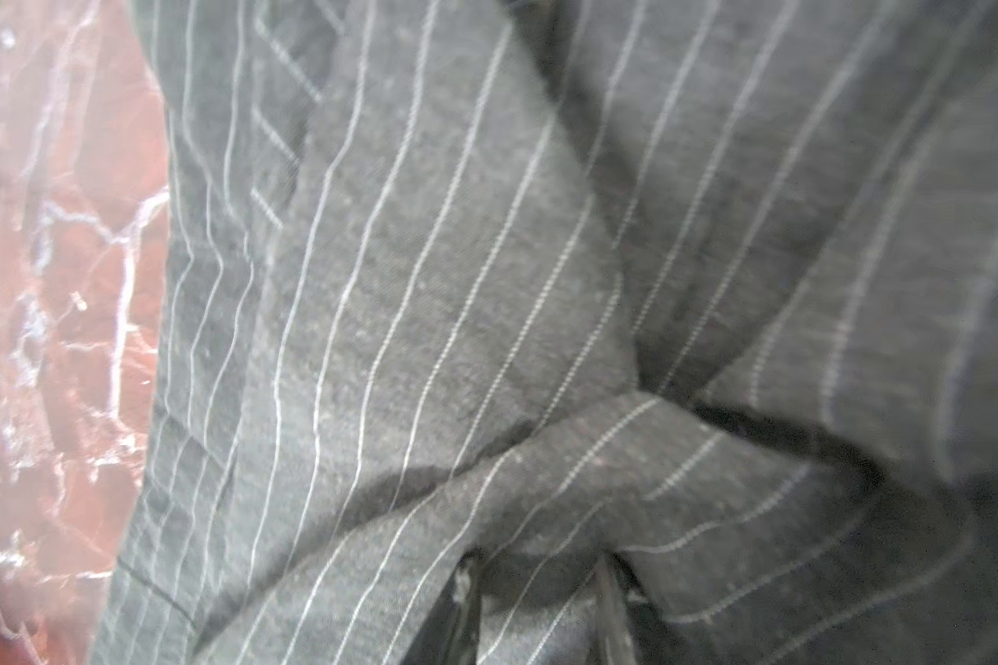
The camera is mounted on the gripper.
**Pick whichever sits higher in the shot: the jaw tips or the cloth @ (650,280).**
The cloth @ (650,280) is higher in the shot.

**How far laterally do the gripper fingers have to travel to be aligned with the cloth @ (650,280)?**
I'd say 2.6 cm to the right.

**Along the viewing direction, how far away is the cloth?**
Depth: 8.3 cm.

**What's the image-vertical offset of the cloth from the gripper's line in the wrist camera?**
Looks like 6.2 cm up.

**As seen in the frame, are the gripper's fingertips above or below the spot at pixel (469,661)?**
In the frame, the gripper's fingertips are above the spot at pixel (469,661).

